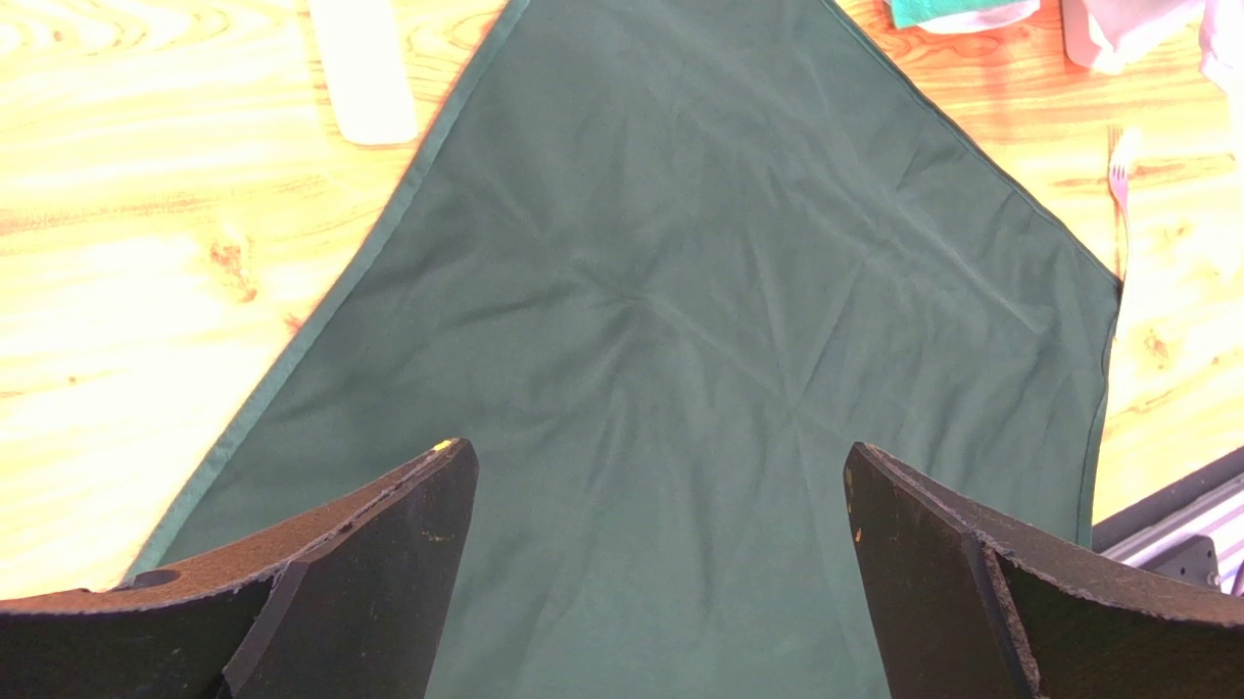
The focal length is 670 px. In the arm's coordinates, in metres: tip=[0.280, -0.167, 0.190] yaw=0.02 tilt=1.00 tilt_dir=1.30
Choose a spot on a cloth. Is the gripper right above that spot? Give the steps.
Cloth: pixel (706, 273)
Going straight down, the gripper lands at: (504, 432)
Gap right in the picture ≈ 0.106 m
Gap up in the picture ≈ 0.086 m
Picture right, in the arm's axes = (cos(yaw), sin(yaw)) = (cos(0.02), sin(0.02)) = (1.000, 0.020)
Picture up, in the arm's axes = (-sin(yaw), cos(yaw)) = (-0.020, 1.000)
Move = gap right · picture right + gap up · picture up = 0.106 · (1.000, 0.020) + 0.086 · (-0.020, 1.000) = (0.104, 0.088) m
New position = tip + move = (0.280, -0.167) + (0.104, 0.088) = (0.384, -0.079) m
Distance to move = √(0.104² + 0.088²) = 0.136 m
Lined up (within 0.02 m)? 0.136 ≥ 0.02, so no
